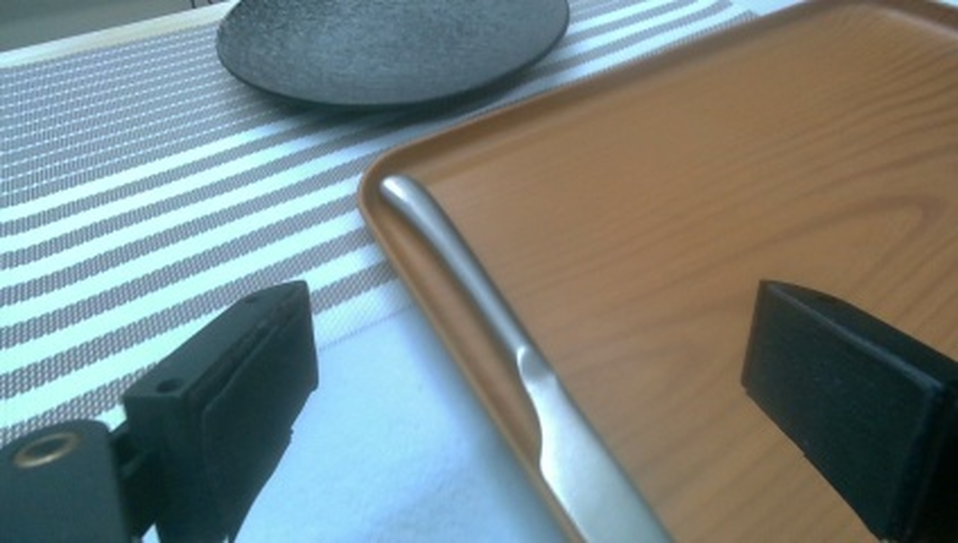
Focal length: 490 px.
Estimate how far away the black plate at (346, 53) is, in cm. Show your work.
True size ≈ 17.8 cm
Opposite edges: (220, 54), (543, 54)
Size in the image = 543 − 220 = 323 px
Depth = focal length × true size / size in the image = 490 × 17.8 / 323 = 27.0 cm
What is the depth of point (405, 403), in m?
0.160
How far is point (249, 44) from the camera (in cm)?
28.4
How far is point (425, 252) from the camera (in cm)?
19.7
